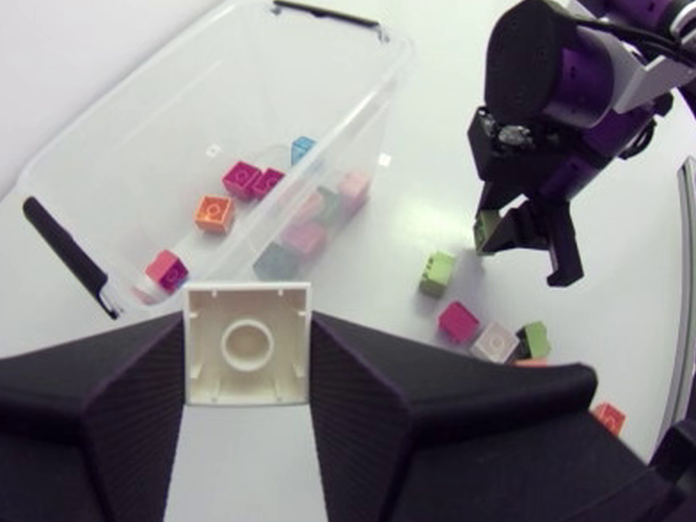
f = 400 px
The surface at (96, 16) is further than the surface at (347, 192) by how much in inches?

4.0

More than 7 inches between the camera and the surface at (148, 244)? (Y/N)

Y

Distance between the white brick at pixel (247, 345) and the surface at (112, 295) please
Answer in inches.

4.7

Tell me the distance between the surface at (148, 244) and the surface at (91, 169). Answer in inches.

4.2

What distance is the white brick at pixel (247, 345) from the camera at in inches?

4.0

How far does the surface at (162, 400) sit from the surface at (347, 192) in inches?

11.3

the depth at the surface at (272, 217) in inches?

8.2

